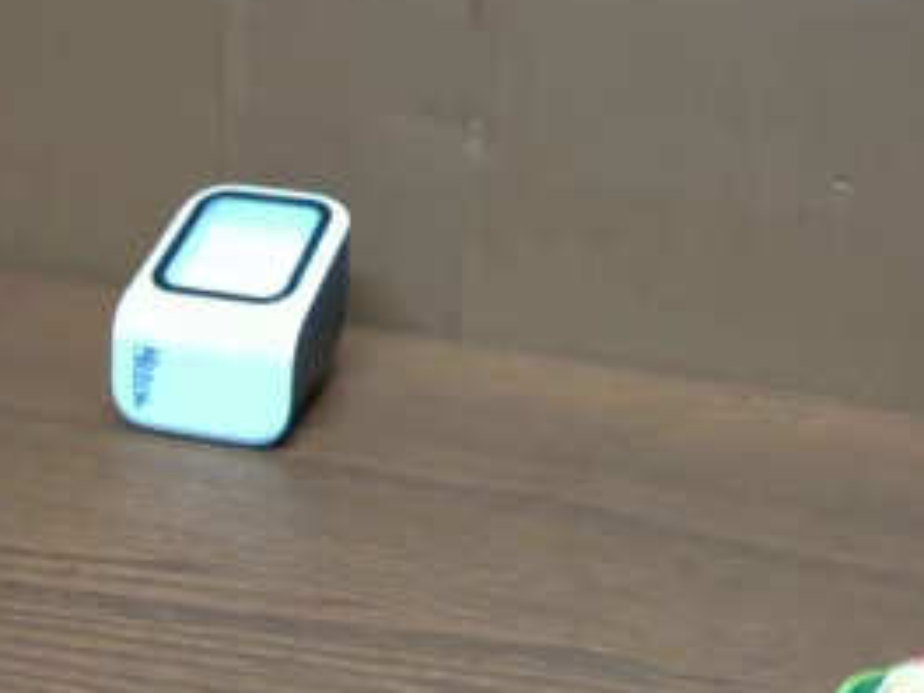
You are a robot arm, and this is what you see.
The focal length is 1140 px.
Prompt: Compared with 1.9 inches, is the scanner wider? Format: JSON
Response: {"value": true}

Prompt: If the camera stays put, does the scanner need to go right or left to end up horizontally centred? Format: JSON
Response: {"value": "right"}

